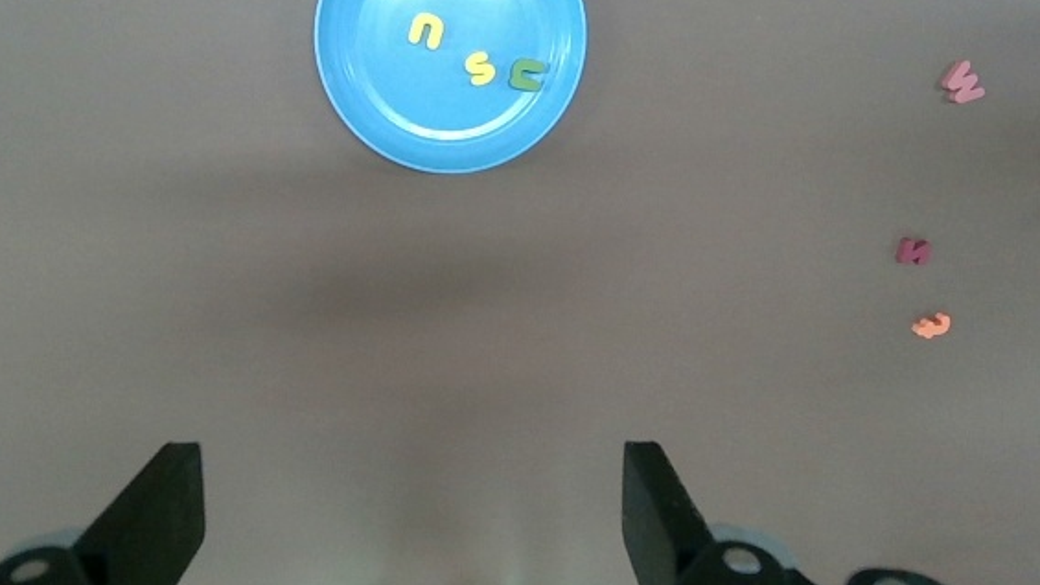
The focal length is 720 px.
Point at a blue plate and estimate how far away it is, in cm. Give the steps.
Location: (448, 13)
Edge pixels: (315, 34), (586, 34)
Apparent size = 586 - 315 = 271 px
True size: about 19.7 cm
Depth = focal length * true size / apparent size = 720 * 19.7 / 271 = 52.3 cm
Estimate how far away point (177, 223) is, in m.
0.56
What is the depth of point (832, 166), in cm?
59.7
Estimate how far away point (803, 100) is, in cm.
58.0
